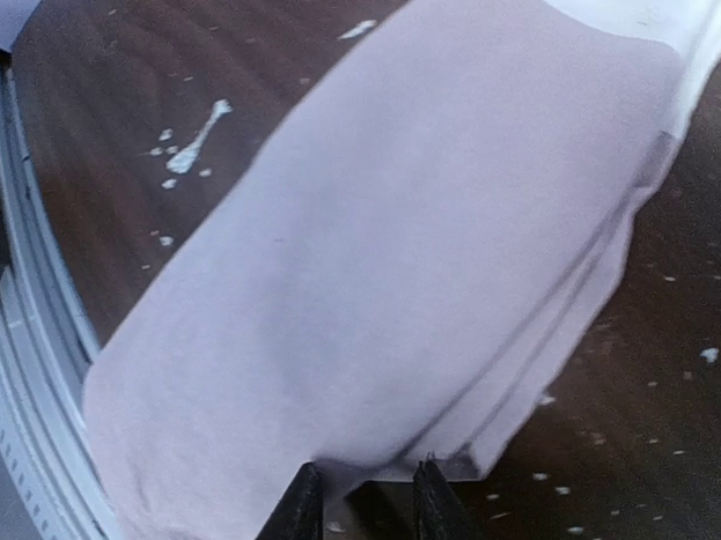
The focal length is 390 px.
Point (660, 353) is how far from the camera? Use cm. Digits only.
7.9

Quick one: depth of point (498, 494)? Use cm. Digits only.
8.8

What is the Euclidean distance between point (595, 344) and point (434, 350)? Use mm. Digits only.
41

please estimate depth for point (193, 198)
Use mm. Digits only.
126

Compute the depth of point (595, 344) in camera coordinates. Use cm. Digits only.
8.5

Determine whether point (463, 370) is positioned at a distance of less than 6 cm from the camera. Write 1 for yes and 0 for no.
0

